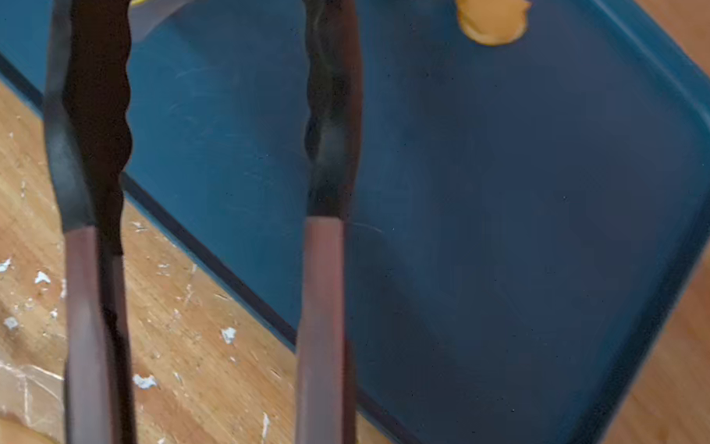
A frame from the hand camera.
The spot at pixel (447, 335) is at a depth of 0.288 m.
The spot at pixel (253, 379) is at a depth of 0.245 m.
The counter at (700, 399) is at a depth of 0.355 m.
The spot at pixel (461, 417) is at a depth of 0.285 m.
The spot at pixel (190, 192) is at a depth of 0.241 m.
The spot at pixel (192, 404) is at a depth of 0.231 m.
